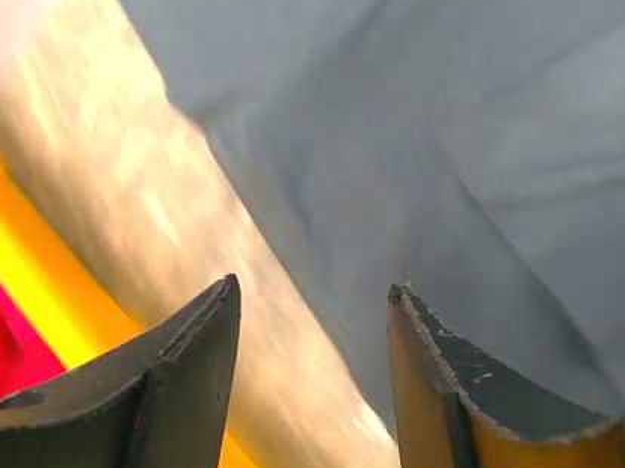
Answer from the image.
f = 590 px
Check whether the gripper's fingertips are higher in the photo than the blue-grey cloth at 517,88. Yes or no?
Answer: No.
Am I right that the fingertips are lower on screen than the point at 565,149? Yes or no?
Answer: Yes.
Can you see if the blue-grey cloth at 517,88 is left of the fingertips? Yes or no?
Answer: No.
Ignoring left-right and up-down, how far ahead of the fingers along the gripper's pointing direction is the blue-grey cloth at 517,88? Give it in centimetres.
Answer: Roughly 11.3 centimetres.
